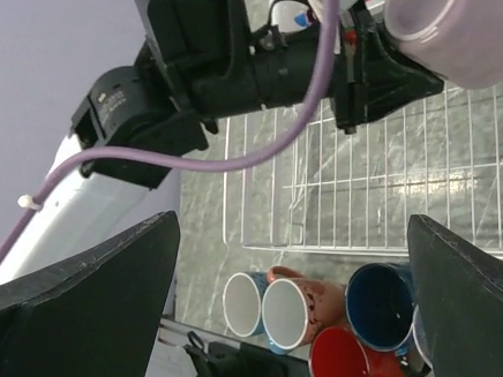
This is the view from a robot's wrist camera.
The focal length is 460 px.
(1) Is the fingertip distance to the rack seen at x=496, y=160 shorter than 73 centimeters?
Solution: yes
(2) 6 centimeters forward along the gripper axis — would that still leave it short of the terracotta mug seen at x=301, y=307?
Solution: yes
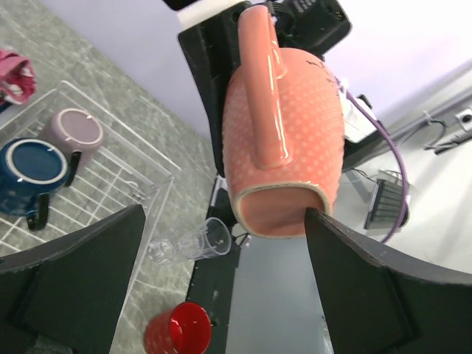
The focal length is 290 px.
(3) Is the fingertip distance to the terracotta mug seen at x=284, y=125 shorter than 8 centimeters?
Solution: yes
